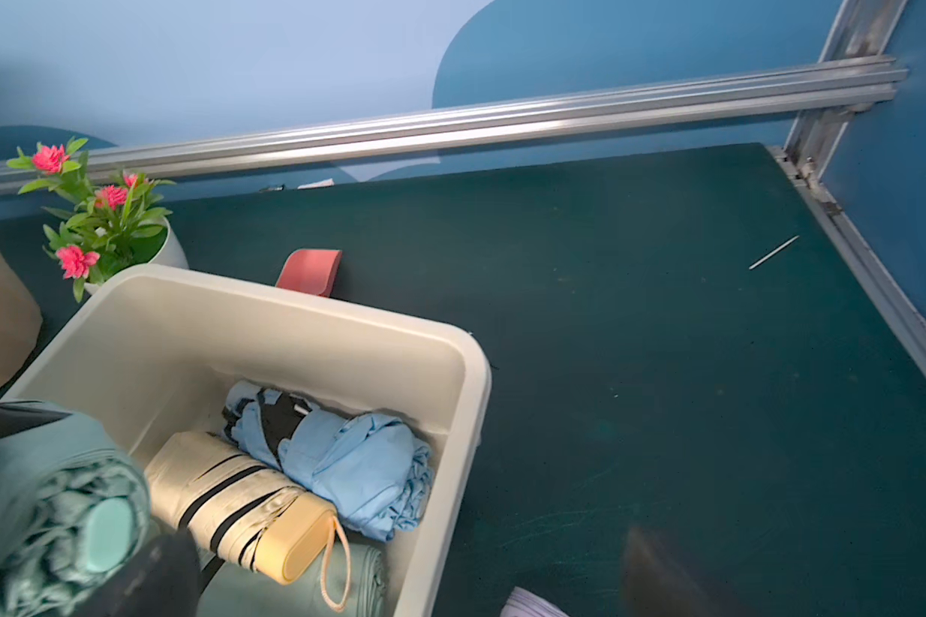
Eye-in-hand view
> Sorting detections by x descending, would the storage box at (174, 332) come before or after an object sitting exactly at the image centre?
after
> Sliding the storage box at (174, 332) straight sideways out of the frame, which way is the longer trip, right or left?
right
